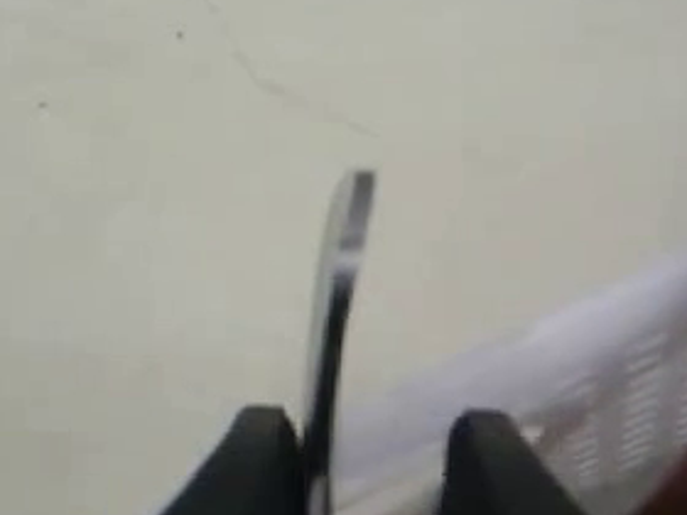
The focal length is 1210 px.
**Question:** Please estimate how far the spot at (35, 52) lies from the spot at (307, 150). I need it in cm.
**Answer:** ~6.8 cm

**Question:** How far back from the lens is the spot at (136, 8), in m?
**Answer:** ~0.262 m

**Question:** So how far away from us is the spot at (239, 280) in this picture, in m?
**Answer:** ~0.240 m

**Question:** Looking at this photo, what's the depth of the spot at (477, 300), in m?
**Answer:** ~0.229 m

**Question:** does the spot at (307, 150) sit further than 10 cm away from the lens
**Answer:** Yes

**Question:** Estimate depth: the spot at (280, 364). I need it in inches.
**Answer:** ~9.2 in

